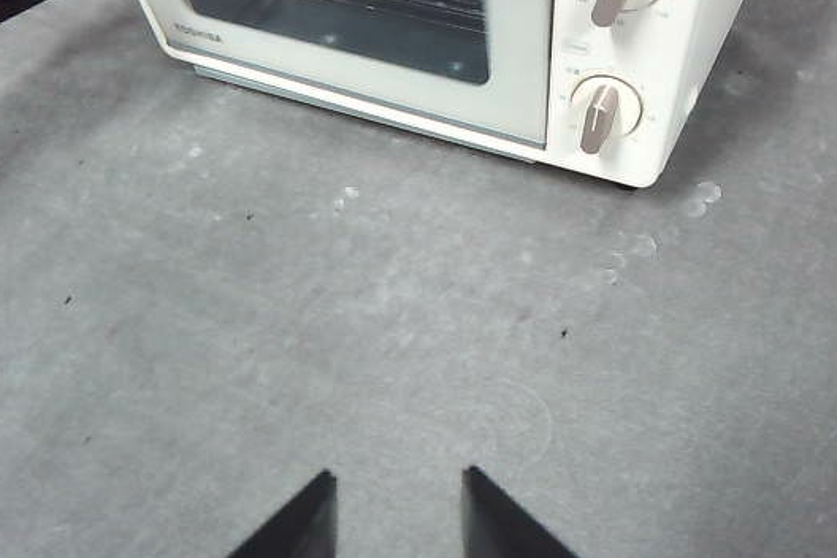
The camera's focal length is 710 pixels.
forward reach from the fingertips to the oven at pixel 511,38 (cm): 29
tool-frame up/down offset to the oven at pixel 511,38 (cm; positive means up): 7
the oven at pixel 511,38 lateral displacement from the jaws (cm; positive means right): 6
